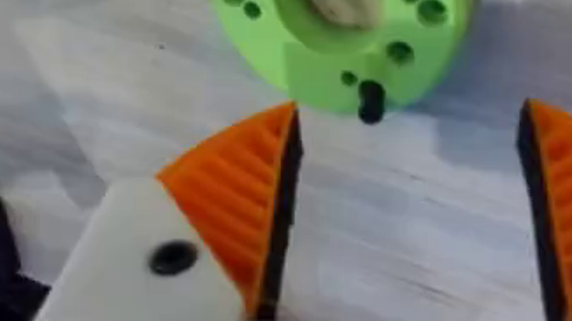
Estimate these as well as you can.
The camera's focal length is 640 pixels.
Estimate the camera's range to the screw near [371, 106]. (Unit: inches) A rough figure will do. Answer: Approx. 8 inches
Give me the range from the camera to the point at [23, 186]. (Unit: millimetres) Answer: Approx. 374 millimetres
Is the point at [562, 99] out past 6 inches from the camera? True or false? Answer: True
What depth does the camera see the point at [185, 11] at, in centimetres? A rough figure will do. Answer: Approx. 26 centimetres
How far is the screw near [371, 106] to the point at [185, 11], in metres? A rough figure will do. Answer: Approx. 0.09 metres
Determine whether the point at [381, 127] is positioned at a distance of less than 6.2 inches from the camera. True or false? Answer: False
